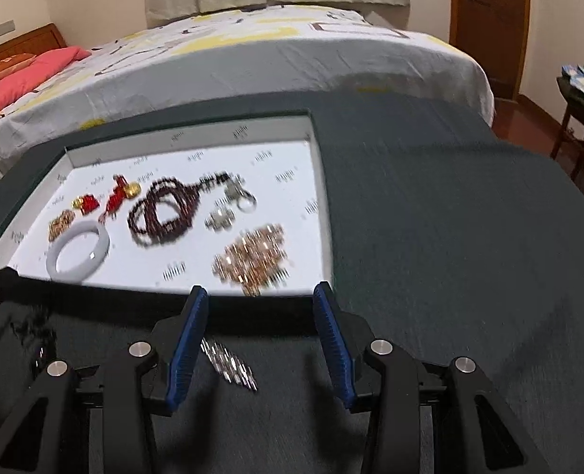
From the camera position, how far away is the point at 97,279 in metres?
0.191

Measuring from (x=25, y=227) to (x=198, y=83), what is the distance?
1.258 ft

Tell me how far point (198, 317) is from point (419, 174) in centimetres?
23.9

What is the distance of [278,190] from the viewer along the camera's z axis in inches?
9.76

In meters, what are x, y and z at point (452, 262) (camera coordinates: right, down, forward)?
(0.117, 0.020, 0.189)

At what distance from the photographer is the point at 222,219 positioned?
228 mm

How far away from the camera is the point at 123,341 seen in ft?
0.521

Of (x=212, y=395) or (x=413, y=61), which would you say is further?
(x=413, y=61)

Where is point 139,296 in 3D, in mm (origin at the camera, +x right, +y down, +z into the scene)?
(-87, 36, 149)

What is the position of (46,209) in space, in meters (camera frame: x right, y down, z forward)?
(-0.293, -0.028, 0.257)

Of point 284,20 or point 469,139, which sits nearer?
point 469,139

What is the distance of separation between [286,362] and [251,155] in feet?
0.687

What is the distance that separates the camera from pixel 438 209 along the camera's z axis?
22.5 cm

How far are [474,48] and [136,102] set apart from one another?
2270 millimetres

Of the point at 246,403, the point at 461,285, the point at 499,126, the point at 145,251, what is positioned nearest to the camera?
the point at 246,403

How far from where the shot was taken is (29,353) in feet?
0.468

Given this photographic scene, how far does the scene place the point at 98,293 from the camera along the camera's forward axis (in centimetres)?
15.0

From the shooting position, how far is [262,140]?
0.301m

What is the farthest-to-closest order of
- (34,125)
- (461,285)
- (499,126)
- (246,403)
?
(499,126) → (34,125) → (461,285) → (246,403)

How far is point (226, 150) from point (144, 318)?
7.82 inches

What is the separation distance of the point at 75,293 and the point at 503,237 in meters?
0.329

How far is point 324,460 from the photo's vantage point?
114 mm

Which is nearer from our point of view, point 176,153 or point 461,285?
point 461,285
